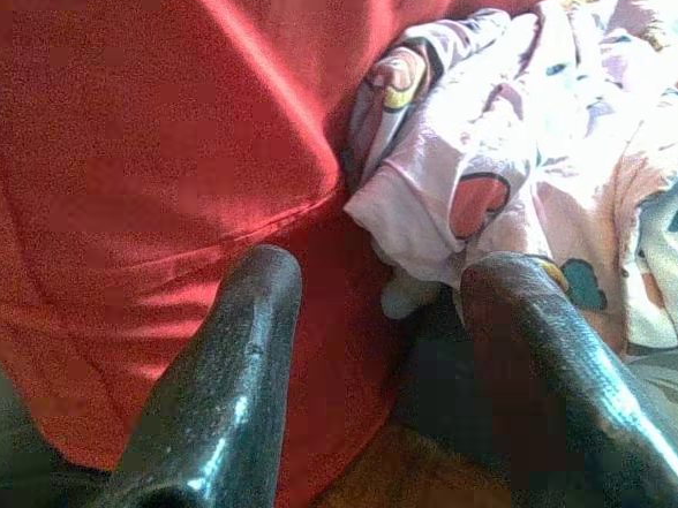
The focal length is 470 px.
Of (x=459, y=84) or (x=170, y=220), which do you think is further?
(x=459, y=84)

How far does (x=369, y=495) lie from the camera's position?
60.7 cm

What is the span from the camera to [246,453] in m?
0.057

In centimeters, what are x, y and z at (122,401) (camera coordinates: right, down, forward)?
(-14.7, 10.0, 31.3)

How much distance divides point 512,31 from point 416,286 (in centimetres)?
27.4

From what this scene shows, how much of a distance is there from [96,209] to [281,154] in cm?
10.4

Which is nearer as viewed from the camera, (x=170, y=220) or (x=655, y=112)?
(x=170, y=220)

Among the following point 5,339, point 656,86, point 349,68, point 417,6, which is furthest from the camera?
point 656,86

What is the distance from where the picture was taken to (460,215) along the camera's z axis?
14.90 inches

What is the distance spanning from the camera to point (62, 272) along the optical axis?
22.1 cm

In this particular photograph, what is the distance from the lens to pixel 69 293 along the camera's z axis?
232 millimetres

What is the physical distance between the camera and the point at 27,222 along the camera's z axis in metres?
0.194

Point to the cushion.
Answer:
(150, 146)

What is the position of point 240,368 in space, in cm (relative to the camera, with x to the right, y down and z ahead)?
(-1.3, 1.5, 6.2)

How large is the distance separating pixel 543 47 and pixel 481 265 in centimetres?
43.6

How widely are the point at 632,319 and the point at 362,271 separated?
22.6 centimetres

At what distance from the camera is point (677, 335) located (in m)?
0.325

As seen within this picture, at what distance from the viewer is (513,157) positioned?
1.219ft
